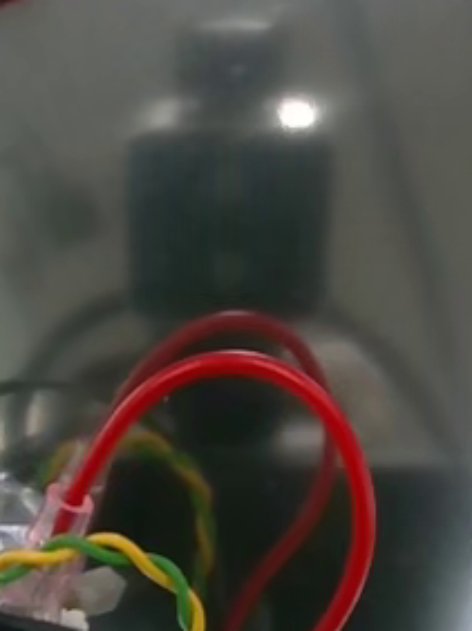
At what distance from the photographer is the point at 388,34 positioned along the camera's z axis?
0.298 feet

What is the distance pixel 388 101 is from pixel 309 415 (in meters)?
0.035

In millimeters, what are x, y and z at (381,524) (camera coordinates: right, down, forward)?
(17, 24, 100)

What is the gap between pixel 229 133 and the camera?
0.093 meters

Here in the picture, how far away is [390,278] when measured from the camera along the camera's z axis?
0.311ft

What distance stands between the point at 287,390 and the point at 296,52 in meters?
0.036

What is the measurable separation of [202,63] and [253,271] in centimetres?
2.1

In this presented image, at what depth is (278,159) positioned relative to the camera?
93 mm

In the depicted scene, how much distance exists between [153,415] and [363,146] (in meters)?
0.038

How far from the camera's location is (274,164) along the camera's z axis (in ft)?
0.306

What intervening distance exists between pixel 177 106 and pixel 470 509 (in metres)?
0.054

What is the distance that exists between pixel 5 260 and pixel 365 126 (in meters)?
0.041

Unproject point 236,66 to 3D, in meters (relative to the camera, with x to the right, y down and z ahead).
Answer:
(0.000, -0.024, 0.091)

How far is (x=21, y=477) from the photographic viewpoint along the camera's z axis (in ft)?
0.332

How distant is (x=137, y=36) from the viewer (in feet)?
0.299

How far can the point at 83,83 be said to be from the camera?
92 millimetres

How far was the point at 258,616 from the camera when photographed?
0.106 m

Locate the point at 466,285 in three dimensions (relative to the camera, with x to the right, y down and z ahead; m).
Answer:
(0.024, -0.003, 0.094)
